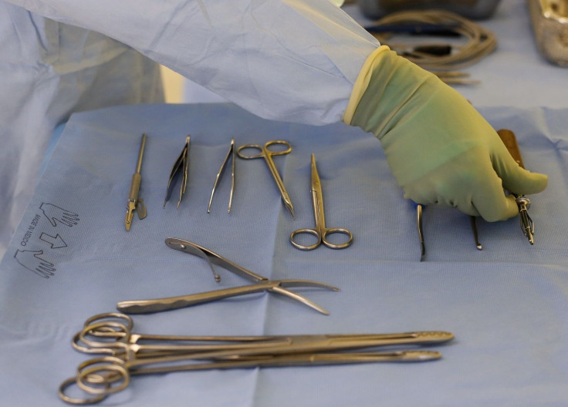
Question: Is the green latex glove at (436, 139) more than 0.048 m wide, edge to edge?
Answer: yes

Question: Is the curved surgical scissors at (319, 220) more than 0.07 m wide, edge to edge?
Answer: no

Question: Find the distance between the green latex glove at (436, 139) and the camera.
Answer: 0.741 m

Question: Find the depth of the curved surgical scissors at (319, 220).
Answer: 0.762 m

